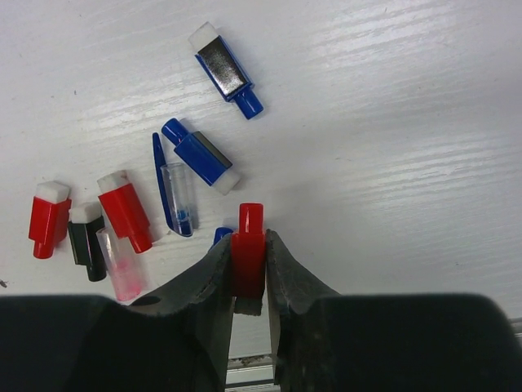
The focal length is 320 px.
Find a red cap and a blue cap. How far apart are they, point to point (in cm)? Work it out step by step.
Red cap: pixel (247, 249), depth ~ 12.7 cm
Blue cap: pixel (173, 130), depth ~ 13.9 cm
Offset across the image ~ 5.9 cm
Depth offset = 13.9 - 12.7 = 1.2 cm
Straight-line distance = sqrt(offset across the image**2 + depth offset**2) = sqrt(5.9**2 + 1.2**2) = 6.0 cm
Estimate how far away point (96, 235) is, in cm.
16.1
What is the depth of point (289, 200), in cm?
15.1
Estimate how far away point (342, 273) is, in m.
0.157
